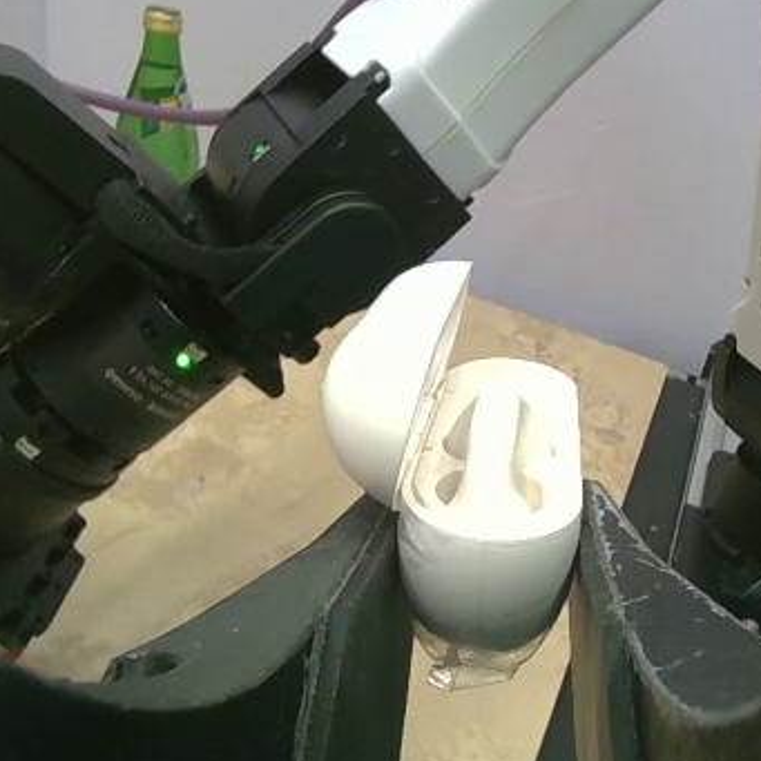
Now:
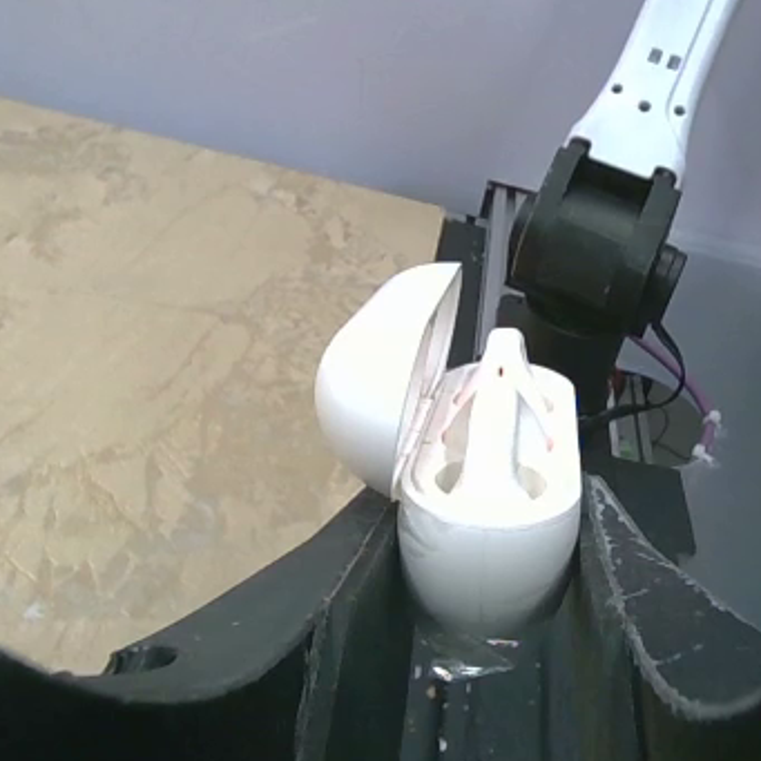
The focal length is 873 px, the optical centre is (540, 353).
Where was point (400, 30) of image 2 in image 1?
[646, 204]
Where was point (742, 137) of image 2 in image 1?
out of view
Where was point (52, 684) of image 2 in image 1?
on the gripper
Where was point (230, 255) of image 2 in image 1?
hidden
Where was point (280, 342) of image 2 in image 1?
hidden
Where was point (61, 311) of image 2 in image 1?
hidden
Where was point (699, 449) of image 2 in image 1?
out of view
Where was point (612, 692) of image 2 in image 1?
on the gripper
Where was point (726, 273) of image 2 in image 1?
out of view
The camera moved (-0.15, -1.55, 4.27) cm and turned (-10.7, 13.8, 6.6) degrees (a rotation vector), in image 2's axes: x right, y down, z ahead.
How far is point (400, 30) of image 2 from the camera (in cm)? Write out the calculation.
Same point in image 1: (646, 204)
Lens distortion: small
Corrected for the turn = (646, 204) rotated by (10.7, -13.8, -6.6) degrees = (406, 28)
Parallax in x = 406 − 400 = 6 px, too small to triangulate
Depth ≈ 68.4 cm
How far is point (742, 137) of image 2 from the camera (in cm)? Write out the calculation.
Same point in image 1: out of view, so can't triangulate
Depth ≈ 73.3 cm
